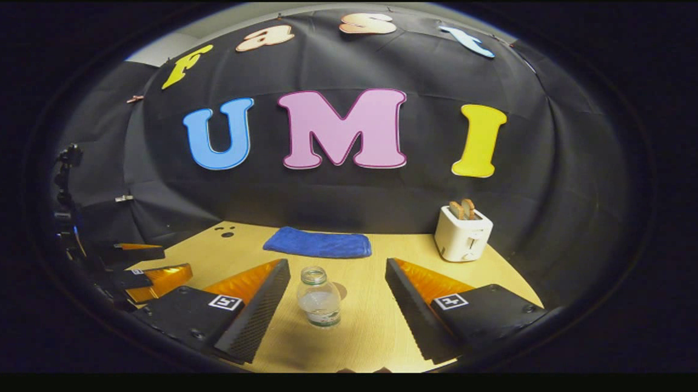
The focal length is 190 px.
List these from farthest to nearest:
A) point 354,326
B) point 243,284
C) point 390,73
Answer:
point 390,73
point 354,326
point 243,284

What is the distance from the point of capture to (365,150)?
526mm

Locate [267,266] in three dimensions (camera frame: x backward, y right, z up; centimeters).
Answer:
(-11.9, -6.2, -6.1)

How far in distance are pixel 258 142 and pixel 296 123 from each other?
151 mm

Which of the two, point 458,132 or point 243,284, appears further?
point 458,132

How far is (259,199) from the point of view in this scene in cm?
63.2

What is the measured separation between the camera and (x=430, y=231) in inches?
25.46

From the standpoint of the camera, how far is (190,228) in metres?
0.59

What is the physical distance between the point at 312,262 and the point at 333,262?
6.3cm

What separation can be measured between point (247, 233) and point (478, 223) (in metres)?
0.85

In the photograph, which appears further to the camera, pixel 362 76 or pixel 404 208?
pixel 404 208

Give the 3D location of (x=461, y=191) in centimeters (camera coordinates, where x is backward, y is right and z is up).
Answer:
(-55.7, 40.0, 2.1)

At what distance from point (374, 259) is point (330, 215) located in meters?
0.23

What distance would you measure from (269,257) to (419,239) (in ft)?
1.77

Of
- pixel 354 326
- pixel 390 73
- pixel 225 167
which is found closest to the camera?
pixel 354 326

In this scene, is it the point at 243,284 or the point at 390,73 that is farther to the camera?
the point at 390,73

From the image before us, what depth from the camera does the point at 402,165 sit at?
21.23 inches

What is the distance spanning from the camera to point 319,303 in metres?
0.21

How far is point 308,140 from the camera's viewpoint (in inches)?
20.49

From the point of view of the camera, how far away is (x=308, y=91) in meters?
0.45

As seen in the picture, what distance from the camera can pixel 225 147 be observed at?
53.3 centimetres

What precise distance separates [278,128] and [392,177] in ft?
1.31

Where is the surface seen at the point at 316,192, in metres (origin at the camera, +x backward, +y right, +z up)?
(-0.604, -0.106, 0.014)
